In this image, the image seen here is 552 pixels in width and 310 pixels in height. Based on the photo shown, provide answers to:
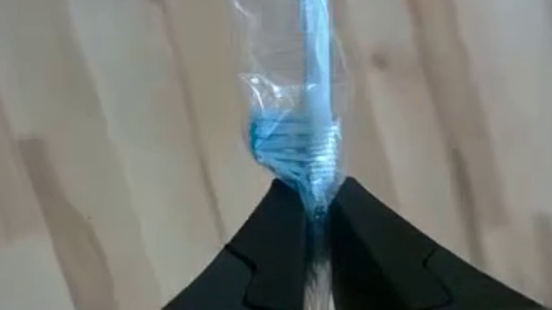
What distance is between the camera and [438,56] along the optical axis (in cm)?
28.9

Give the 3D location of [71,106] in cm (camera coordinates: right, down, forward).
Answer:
(-10.1, -2.4, 26.6)

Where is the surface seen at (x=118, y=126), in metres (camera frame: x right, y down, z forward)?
(-0.079, -0.014, 0.271)

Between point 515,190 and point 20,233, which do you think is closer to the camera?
point 20,233

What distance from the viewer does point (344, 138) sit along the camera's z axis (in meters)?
0.290

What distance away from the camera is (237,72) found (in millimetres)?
275

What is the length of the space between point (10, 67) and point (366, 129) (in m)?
0.181

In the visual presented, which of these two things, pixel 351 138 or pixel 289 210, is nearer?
pixel 289 210

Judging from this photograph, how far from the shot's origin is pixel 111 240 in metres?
0.281

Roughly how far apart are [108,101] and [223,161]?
6.5 centimetres

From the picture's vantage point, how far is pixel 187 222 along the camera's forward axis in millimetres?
285

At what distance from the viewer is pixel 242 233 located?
8.1 centimetres

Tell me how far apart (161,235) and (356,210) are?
210 millimetres

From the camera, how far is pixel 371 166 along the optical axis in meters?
0.294

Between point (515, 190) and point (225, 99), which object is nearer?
point (225, 99)

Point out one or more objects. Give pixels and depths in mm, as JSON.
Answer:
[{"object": "wrapped toothbrush", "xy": [289, 2], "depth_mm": 113}]

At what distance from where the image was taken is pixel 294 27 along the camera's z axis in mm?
113

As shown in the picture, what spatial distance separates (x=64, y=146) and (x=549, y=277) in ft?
0.913
